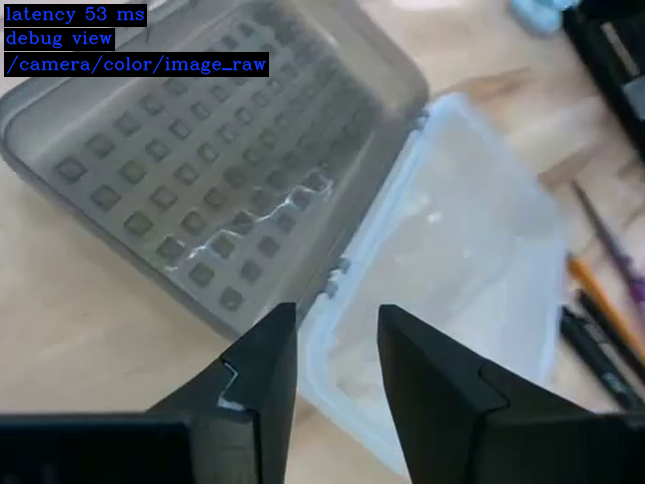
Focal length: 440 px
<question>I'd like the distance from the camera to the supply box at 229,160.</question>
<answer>Around 9.0 inches.</answer>
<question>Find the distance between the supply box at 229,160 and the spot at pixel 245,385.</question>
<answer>Around 7.1 inches.</answer>
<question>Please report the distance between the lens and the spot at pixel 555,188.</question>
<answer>Around 16.8 inches.</answer>
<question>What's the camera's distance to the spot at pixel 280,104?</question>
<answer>Around 10.4 inches.</answer>
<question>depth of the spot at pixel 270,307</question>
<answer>Around 8.4 inches.</answer>
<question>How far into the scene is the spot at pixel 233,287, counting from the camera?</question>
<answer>Around 8.1 inches.</answer>
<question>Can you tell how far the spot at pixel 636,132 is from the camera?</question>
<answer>Around 21.7 inches.</answer>
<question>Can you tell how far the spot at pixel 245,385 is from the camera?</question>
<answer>Around 2.5 inches.</answer>
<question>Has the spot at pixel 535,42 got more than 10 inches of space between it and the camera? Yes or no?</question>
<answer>Yes.</answer>
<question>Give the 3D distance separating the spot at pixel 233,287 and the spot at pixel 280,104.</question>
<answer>Around 4.8 inches.</answer>
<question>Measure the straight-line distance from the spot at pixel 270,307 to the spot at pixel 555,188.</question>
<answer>Around 13.3 inches.</answer>
